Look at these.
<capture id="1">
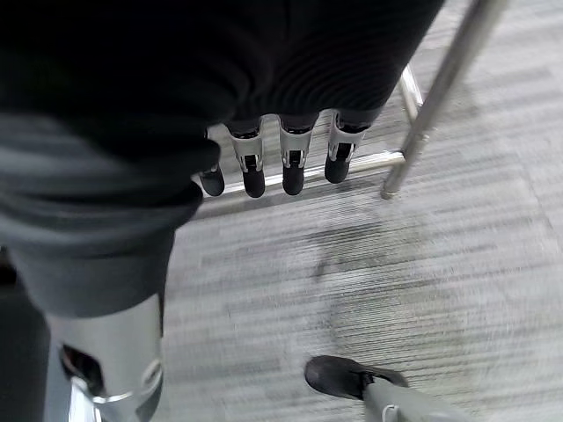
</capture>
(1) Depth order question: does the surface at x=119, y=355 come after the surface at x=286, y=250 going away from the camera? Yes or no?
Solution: No
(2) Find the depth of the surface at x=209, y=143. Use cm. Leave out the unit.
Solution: 6.6
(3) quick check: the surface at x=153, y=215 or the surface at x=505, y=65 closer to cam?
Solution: surface at x=153, y=215
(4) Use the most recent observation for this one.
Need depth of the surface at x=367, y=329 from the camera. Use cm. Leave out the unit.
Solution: 57.7
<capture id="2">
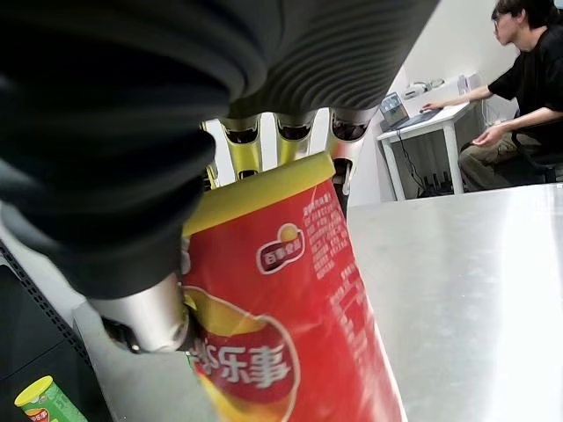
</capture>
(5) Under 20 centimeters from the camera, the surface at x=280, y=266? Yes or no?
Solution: Yes
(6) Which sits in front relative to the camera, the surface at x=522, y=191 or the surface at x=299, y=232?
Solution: surface at x=299, y=232
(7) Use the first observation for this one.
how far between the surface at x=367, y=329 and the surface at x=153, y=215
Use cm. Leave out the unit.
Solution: 60.6
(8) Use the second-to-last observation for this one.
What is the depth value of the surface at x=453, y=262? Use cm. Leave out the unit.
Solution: 56.8
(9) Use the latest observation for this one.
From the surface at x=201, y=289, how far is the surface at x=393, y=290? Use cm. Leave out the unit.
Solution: 31.3
